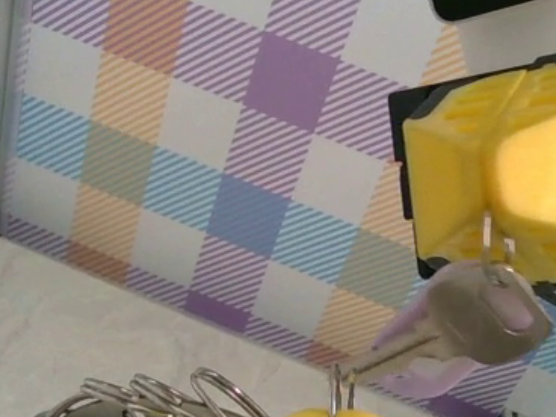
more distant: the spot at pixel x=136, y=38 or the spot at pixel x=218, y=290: the spot at pixel x=218, y=290
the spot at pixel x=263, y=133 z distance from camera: 69.0 cm
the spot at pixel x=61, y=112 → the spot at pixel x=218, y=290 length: 29.5 cm
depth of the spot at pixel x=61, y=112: 74.8 cm
